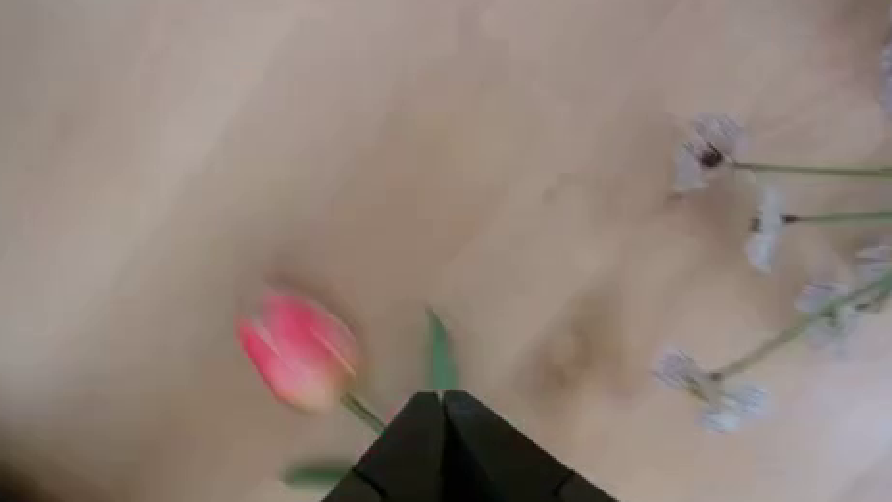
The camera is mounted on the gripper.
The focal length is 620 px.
the bloom at 298,341 width across:
1.6 in
